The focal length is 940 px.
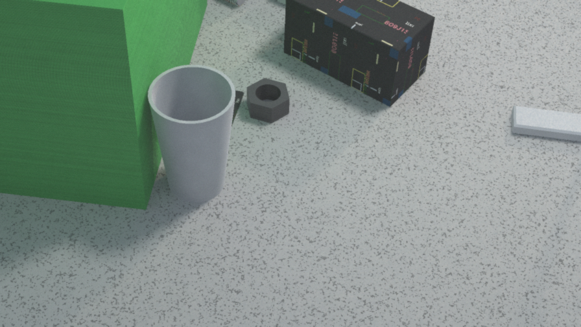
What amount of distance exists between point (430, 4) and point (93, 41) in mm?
475

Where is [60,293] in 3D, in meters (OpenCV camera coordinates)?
(-0.188, 0.106, 0.766)

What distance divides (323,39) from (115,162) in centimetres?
26.1

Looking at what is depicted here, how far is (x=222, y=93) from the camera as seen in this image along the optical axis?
0.802 meters

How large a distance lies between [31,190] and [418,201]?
0.345 metres

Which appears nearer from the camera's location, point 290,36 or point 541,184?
point 541,184

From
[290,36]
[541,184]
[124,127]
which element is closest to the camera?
[124,127]

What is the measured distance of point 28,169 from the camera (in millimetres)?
810

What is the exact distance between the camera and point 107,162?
79.1 centimetres

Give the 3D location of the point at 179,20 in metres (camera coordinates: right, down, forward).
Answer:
(-0.105, -0.135, 0.888)

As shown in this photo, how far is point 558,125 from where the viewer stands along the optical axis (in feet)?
2.972

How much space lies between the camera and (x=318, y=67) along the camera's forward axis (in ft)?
3.158

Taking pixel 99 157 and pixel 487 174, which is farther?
pixel 487 174

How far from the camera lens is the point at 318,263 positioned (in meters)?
0.797

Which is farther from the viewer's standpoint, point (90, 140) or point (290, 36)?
point (290, 36)

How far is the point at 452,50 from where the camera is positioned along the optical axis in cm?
99.7

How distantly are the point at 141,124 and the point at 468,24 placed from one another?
424 mm

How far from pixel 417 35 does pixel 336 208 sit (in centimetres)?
19.3

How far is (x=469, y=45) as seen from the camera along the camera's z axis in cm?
100.4

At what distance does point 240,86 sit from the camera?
3.102ft

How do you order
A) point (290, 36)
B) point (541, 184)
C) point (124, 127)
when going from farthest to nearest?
1. point (290, 36)
2. point (541, 184)
3. point (124, 127)

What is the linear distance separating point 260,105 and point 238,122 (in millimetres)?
30

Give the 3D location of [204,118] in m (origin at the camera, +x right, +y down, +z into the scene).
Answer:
(-0.076, -0.040, 0.833)
